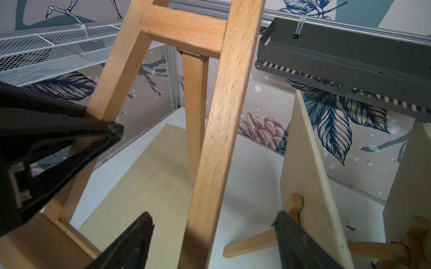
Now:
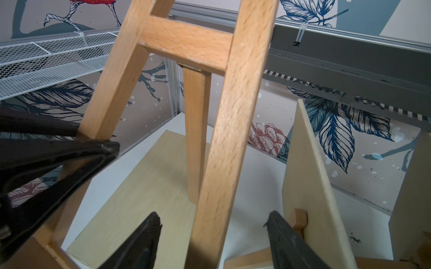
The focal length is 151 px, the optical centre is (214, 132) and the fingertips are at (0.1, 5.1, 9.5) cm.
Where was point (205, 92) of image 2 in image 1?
[203, 77]
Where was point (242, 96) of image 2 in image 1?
[235, 74]
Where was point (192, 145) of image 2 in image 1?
[192, 135]
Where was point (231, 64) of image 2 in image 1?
[226, 46]
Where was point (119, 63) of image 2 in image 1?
[124, 48]
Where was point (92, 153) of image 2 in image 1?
[99, 132]
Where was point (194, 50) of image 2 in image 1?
[193, 35]
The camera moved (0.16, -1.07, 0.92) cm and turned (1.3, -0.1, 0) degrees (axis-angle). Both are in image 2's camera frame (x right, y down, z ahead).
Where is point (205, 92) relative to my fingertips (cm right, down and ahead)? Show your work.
Match in image 1: (203, 77)
Lens distortion: small, but non-square pixels can throw off triangulation
Estimated depth ~ 12.1 cm
Right of the camera = (x - centre x) * depth / focal length = (205 - 214) * 12.1 / 151 = -0.7 cm
Down from the camera = (y - centre y) * depth / focal length = (92 - 132) * 12.1 / 151 = -3.2 cm
From the fingertips = (right, down, depth) - fingertips = (-0.7, -3.2, 12.1) - (0.1, 5.1, 9.5) = (-0.8, -8.3, 2.6) cm
If I closed now, would that point be between the fingertips? no
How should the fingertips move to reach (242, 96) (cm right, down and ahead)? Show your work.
Match in image 1: (235, 74)
Lens distortion: small, but non-square pixels can throw off triangulation
Estimated depth ~ 7.8 cm
Right of the camera = (x - centre x) * depth / focal length = (242 - 214) * 7.8 / 151 = 1.4 cm
Down from the camera = (y - centre y) * depth / focal length = (96 - 132) * 7.8 / 151 = -1.9 cm
From the fingertips = (right, down, depth) - fingertips = (1.4, -1.9, 7.8) - (0.1, 5.1, 9.5) = (1.3, -7.0, -1.7) cm
If I closed now, would that point be between the fingertips? no
